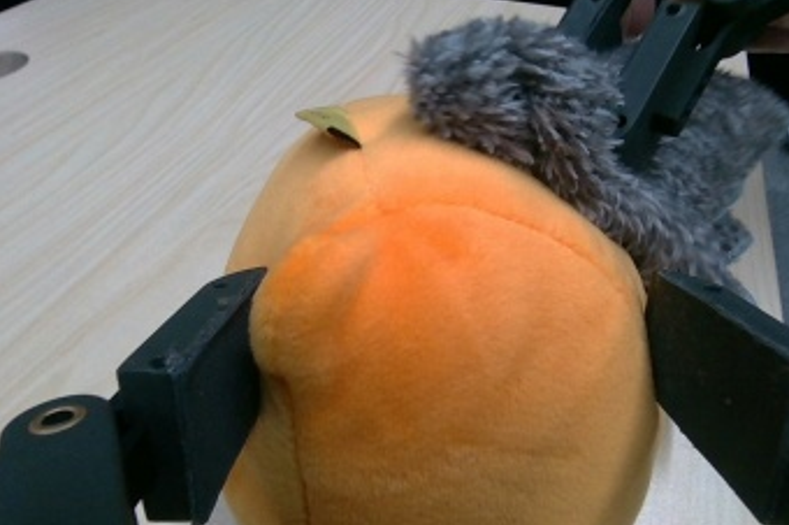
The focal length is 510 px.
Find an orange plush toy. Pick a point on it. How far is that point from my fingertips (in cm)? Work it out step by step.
Where the fingertips would meet: pixel (455, 298), depth: about 11.4 cm
Orange plush toy: pixel (455, 428), depth: about 7.1 cm
Ahead = object depth - fingertip depth = 7.1 - 11.4 = -4.3 cm
Right of the fingertips: about -0.4 cm
Down from the fingertips: about 1.6 cm
Total distance = sqrt(ahead^2 + right^2 + down^2) = sqrt((-4.3)^2 + (-0.4)^2 + 1.6^2) = 4.6 cm
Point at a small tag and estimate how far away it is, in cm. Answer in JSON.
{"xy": [328, 119], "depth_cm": 9.0}
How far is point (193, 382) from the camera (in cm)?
6.4
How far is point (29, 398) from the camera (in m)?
0.184
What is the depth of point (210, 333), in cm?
6.9
